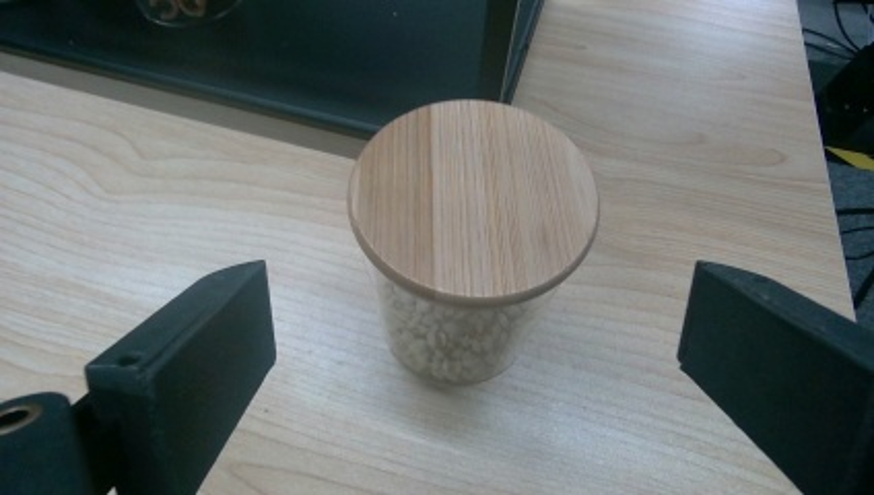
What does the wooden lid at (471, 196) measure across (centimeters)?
6.5

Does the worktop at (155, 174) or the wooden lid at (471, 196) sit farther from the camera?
worktop

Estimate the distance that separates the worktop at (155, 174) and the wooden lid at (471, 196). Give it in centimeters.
19.3

